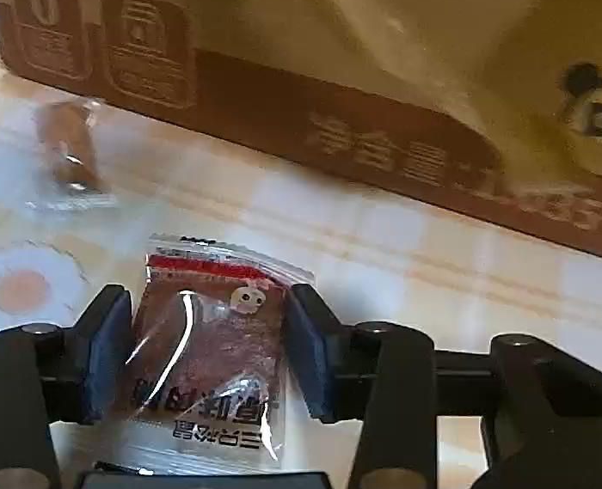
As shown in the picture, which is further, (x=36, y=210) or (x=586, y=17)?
(x=36, y=210)

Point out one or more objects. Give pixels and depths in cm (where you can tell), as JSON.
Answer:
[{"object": "counter", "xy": [469, 315], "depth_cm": 17.9}, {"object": "large brown cardboard box", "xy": [383, 58]}, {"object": "clear wrapper", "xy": [70, 148]}]

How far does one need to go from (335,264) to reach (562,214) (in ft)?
0.24

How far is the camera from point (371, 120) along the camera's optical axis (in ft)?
0.62

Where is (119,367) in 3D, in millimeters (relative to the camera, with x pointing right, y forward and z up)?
(-35, 121, -25)

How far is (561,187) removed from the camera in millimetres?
180

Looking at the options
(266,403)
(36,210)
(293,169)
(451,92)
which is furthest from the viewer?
(293,169)

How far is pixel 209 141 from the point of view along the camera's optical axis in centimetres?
22.3

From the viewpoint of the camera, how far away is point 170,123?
228 millimetres

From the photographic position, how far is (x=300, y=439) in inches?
5.35

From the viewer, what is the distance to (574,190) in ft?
0.59

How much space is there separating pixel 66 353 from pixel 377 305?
103 millimetres

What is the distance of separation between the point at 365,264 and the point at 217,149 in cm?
6.9

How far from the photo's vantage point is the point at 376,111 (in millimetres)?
187

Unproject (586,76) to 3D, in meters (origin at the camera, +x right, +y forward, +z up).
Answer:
(0.076, 0.153, 0.041)

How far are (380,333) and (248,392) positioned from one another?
3.8 centimetres

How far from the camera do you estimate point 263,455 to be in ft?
0.41
